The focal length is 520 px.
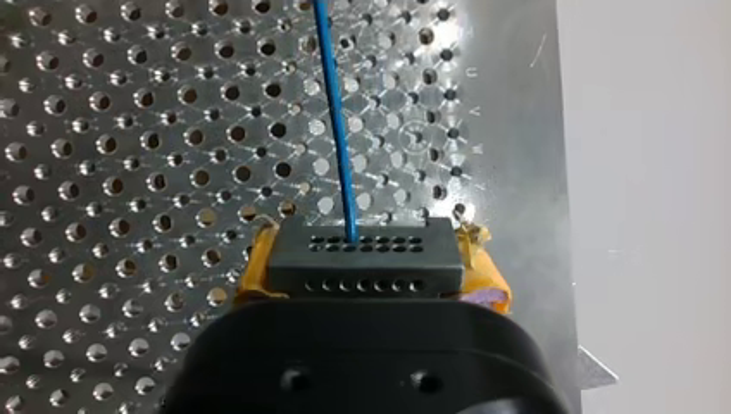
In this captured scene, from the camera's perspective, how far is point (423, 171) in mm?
281

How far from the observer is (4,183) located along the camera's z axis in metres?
0.25

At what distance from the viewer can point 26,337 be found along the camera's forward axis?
0.852ft

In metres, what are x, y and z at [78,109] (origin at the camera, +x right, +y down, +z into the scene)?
(-0.141, -0.054, 0.254)

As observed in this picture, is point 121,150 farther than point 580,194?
No

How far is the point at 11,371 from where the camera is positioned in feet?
0.85

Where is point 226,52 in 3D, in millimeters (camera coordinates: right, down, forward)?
(-71, -85, 263)

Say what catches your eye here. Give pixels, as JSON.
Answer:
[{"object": "connector", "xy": [362, 257]}]

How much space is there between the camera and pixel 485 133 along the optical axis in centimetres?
28.4

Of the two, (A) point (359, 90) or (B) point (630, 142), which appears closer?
(A) point (359, 90)

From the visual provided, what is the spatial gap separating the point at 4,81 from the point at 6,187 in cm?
5.0

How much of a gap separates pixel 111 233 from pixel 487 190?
0.20 m

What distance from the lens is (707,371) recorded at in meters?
0.35

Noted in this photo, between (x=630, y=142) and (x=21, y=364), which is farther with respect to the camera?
(x=630, y=142)

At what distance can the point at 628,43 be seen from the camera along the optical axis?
0.31 metres

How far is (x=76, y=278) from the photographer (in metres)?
0.26

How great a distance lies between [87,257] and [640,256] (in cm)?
32.0

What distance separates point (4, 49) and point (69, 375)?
0.16 meters
